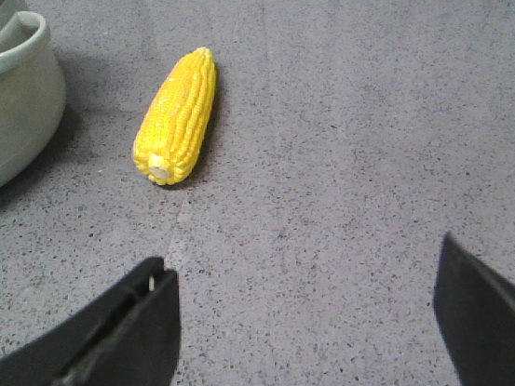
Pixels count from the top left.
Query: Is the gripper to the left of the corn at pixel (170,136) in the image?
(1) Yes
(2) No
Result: 2
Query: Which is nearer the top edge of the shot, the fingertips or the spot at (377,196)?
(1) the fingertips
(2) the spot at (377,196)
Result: 2
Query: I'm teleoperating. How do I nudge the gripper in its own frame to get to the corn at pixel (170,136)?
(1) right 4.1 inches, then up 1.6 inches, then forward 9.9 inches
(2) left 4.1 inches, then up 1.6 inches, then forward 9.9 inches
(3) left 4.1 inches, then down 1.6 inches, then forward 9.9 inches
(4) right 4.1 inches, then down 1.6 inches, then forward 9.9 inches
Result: 3
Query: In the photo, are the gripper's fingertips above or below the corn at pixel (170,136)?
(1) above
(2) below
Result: 2
